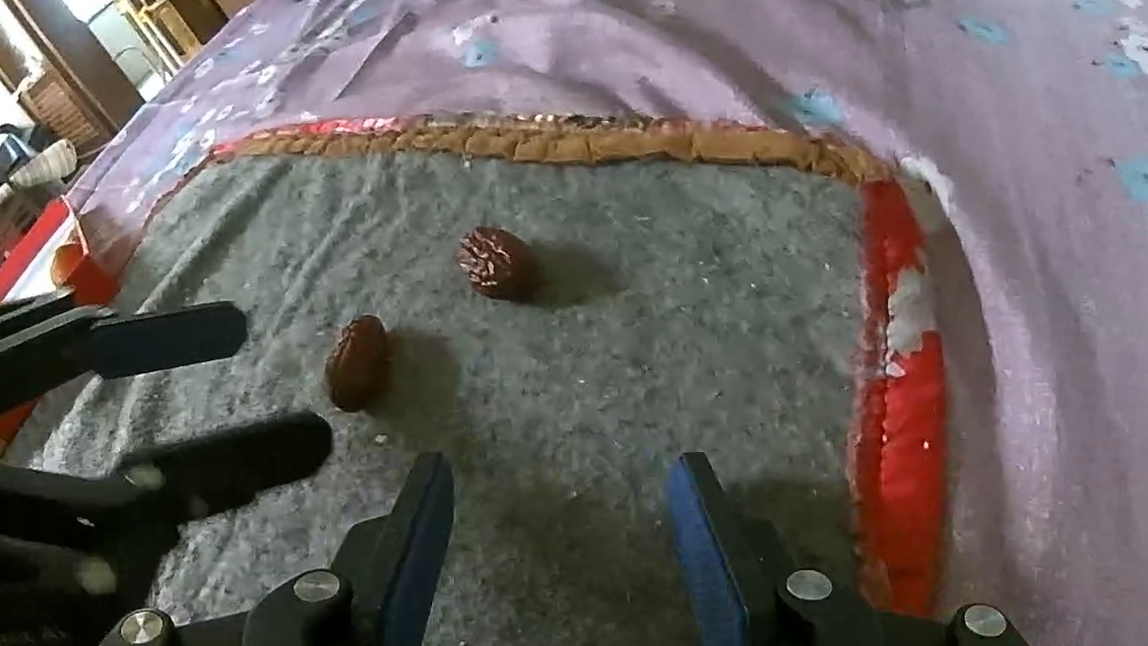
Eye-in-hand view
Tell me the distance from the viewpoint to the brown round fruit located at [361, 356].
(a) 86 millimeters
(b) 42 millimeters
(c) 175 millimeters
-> c
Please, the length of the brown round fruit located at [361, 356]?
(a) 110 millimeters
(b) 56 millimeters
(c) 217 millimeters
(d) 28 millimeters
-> d
